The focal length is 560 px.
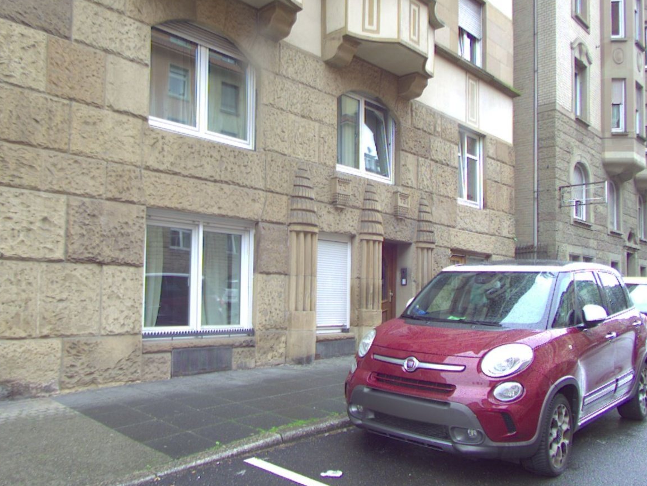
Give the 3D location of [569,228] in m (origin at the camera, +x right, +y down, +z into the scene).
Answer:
(7.37, -0.40, 18.41)

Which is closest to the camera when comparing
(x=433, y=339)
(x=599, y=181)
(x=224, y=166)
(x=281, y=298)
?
(x=433, y=339)

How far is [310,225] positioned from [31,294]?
4.54m

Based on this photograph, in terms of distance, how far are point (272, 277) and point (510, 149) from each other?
922 centimetres

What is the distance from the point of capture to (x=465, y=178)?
14070mm

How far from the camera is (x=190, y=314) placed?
25.2 feet

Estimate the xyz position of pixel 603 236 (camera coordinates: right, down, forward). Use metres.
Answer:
(9.45, -0.17, 20.86)

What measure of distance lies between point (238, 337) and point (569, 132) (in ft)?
47.1

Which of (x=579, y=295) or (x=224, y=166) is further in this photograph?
(x=224, y=166)

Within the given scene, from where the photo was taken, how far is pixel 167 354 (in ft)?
23.3

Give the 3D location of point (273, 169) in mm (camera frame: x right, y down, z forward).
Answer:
(-808, -1108, 8724)

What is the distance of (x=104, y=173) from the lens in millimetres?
6523

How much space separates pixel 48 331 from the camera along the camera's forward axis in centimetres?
588

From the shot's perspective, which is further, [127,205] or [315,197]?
[315,197]

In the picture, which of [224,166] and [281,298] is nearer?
[224,166]

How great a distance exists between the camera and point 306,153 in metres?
9.35

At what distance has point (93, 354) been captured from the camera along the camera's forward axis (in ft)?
20.6

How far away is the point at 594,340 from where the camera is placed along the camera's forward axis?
206 inches

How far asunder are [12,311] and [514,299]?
5.94 meters

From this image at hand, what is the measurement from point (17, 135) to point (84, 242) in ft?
4.49

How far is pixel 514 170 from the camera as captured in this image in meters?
18.8

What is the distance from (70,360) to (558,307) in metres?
5.05

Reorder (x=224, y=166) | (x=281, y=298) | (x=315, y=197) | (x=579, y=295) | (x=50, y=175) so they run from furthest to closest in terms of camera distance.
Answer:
1. (x=315, y=197)
2. (x=281, y=298)
3. (x=224, y=166)
4. (x=50, y=175)
5. (x=579, y=295)
